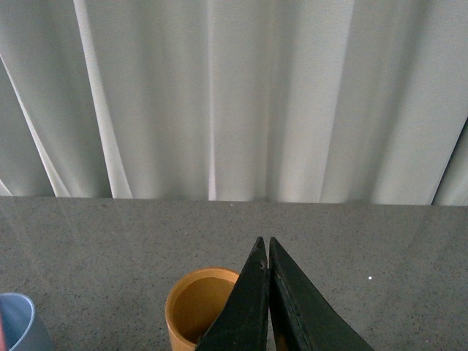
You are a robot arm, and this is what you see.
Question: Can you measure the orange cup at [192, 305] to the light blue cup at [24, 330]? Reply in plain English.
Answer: Roughly 19 cm in a straight line.

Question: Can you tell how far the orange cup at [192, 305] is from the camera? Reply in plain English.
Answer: Around 29 cm.

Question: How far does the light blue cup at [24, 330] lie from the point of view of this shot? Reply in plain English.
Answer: Roughly 31 cm from the viewpoint.

